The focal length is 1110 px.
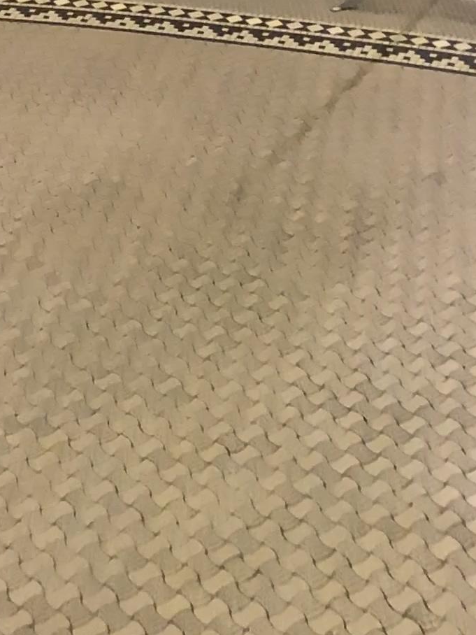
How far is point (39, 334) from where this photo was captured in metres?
2.14

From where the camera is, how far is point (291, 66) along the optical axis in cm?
311

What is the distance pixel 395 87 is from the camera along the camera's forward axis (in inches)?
117

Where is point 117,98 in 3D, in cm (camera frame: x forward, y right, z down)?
(298, -32, -57)

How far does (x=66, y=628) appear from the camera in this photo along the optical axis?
156 centimetres

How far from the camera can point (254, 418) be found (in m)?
1.92

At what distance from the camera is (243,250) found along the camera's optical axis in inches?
92.9

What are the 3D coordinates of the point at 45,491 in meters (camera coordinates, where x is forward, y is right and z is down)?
(1.79, -0.31, 0.28)

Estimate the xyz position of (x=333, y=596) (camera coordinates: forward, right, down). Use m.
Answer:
(1.60, 0.14, 0.41)

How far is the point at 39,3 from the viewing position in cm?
355

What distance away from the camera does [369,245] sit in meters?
2.36

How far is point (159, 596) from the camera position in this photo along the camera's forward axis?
1.61 m
